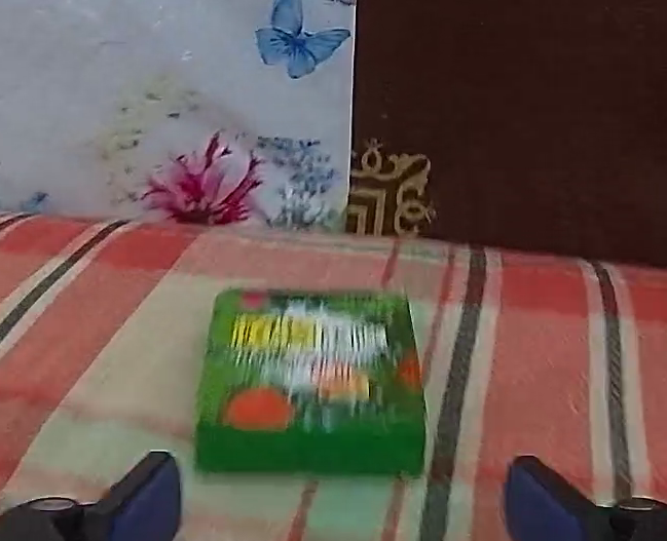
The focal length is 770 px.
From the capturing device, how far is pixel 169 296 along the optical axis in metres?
0.25

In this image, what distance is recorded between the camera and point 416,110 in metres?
0.29

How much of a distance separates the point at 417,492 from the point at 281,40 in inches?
7.19

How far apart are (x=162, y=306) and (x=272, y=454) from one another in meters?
0.09

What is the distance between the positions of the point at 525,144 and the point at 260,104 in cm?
10.5

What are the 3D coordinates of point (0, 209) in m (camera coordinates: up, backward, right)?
(0.029, -0.338, -0.158)

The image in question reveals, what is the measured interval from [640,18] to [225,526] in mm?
227

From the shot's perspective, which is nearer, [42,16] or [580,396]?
[580,396]

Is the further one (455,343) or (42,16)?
(42,16)

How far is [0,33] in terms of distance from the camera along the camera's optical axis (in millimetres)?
300

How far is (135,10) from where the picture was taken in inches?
11.38

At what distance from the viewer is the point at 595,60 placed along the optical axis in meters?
0.27

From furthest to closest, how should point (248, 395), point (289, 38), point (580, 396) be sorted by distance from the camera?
point (289, 38)
point (580, 396)
point (248, 395)

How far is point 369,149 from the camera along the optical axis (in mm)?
301

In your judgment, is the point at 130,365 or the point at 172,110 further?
the point at 172,110

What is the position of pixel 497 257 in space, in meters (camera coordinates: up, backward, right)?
(0.005, -0.287, 0.063)

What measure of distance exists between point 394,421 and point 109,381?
0.279ft

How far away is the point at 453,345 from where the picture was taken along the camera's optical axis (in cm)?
23.2

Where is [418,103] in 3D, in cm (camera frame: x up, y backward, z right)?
(6.5, -28.9, 3.3)

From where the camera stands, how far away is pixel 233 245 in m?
0.28

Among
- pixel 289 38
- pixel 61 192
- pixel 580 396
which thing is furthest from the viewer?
pixel 61 192

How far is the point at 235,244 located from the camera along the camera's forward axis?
286 millimetres

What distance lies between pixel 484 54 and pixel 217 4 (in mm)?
105
